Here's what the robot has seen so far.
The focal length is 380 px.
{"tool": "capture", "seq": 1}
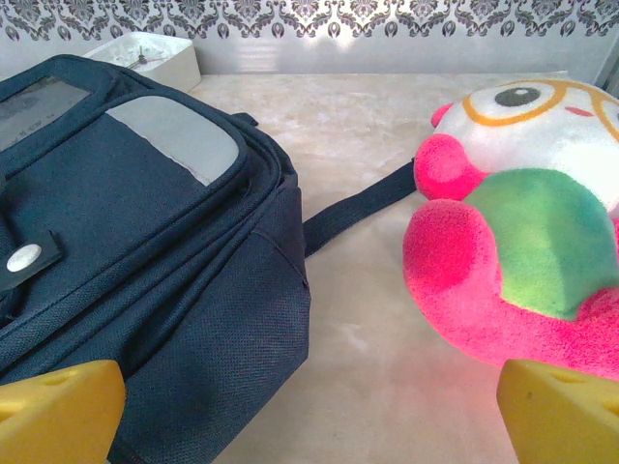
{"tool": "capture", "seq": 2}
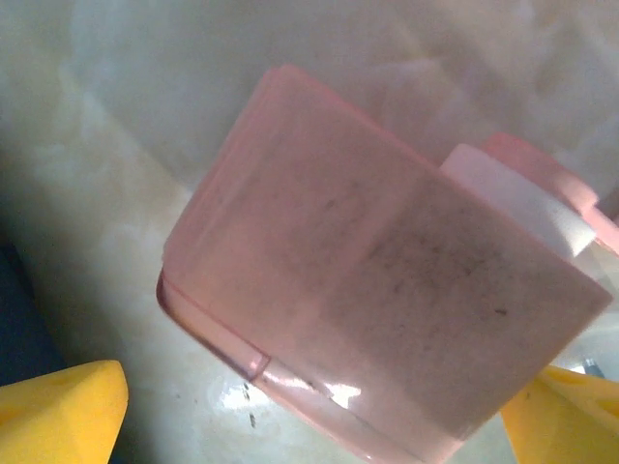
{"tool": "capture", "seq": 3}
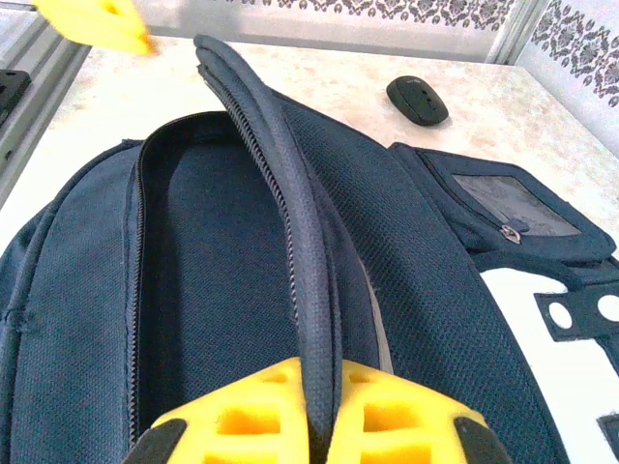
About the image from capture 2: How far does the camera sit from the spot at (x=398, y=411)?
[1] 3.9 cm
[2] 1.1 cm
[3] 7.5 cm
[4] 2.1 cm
[3]
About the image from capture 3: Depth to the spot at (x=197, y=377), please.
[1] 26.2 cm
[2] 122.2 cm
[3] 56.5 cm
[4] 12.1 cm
[4]
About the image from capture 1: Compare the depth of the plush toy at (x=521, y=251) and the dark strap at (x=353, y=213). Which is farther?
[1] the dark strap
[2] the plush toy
[1]
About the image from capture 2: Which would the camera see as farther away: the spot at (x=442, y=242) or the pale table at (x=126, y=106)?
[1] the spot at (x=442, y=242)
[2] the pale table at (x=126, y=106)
[2]
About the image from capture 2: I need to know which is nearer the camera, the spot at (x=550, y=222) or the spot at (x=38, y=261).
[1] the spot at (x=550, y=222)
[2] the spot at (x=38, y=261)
[1]
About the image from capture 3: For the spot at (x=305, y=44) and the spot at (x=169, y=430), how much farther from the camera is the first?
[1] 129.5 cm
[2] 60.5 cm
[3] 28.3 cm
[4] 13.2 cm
[2]
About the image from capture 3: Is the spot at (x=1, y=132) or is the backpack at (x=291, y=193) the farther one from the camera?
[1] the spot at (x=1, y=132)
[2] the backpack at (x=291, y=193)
[1]
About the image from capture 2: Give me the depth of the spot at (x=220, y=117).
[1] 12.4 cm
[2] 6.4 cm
[1]
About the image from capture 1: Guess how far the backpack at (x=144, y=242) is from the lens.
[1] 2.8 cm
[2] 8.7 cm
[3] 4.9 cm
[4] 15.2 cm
[4]
